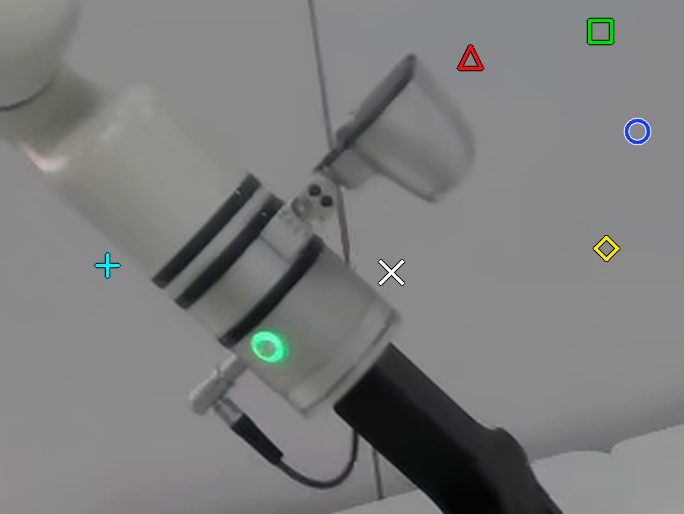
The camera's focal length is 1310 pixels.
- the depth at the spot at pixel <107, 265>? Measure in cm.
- It's roughly 84.1 cm from the lens.
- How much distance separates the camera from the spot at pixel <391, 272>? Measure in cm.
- Maybe 88.5 cm.
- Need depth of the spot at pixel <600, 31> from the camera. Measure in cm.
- Approximately 88.8 cm.
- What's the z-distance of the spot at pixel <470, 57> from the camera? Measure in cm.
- The camera is 86.7 cm from the spot at pixel <470, 57>.
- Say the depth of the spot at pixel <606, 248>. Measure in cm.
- I'd estimate 92.8 cm.
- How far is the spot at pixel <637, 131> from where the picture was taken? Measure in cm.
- Roughly 91.3 cm from the viewpoint.
